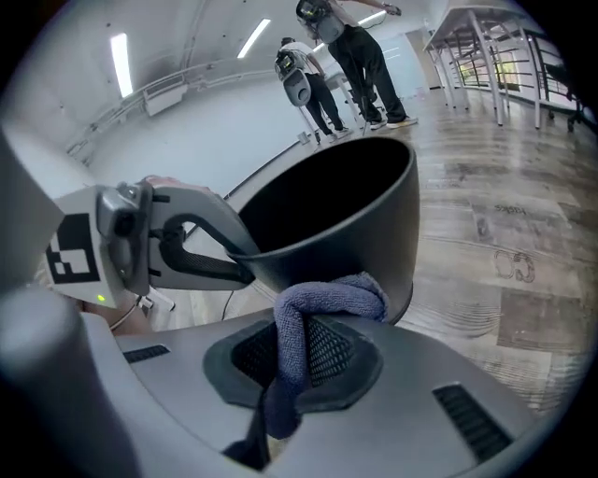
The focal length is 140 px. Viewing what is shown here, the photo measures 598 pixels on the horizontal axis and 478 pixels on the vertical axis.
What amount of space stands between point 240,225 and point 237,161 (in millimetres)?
3735

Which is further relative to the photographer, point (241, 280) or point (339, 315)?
point (241, 280)

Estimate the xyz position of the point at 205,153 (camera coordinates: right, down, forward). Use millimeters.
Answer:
(-2126, -1909, 2616)

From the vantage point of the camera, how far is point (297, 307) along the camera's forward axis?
0.085 metres

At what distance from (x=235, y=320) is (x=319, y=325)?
0.051 meters

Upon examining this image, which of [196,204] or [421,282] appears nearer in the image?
[196,204]

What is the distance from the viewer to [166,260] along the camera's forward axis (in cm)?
9.9

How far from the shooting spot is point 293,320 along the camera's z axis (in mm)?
81

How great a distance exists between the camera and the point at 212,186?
9.555 ft

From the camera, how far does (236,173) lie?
3.127m

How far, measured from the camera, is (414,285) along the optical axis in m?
0.216

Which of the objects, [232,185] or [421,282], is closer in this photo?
[421,282]

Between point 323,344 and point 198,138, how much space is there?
13.134 feet

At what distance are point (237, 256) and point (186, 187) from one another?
7.2 centimetres

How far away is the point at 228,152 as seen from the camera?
2.879 m

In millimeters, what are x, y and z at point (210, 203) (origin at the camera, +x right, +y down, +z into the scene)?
(-72, -28, 105)

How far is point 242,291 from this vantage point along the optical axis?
47.1cm
